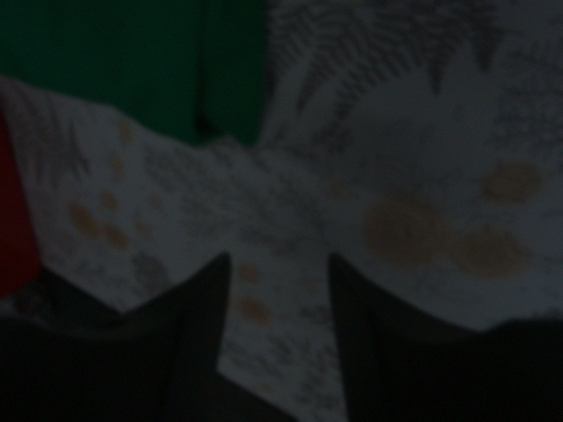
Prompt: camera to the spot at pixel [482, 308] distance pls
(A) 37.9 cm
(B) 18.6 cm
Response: B

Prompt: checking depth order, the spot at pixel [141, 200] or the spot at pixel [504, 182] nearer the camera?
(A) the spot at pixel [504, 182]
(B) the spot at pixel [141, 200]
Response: A

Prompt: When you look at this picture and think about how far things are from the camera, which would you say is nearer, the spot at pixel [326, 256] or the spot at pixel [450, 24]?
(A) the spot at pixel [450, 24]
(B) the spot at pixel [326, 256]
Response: A

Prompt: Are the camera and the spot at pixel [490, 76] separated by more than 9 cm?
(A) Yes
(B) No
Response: A

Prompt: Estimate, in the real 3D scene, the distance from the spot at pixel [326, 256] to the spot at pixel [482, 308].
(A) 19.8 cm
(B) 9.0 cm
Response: B

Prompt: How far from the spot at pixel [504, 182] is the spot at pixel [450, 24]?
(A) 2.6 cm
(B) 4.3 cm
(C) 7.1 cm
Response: C

